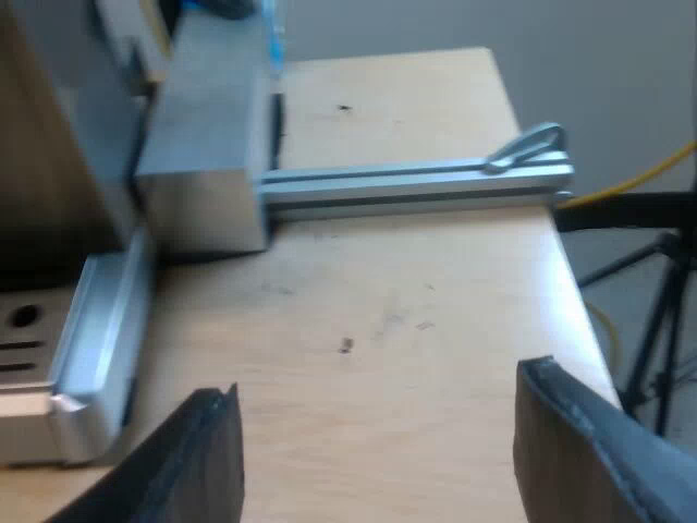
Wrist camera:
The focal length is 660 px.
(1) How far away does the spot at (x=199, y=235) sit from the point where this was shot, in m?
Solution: approx. 0.496 m
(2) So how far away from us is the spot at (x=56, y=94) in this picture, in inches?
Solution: approx. 14.6 in
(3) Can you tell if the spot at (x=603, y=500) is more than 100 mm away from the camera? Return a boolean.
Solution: false
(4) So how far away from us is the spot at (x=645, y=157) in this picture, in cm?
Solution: approx. 145.1 cm
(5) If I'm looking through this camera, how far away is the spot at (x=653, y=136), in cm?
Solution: approx. 141.6 cm
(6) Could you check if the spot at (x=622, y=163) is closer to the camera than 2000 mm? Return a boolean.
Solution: true
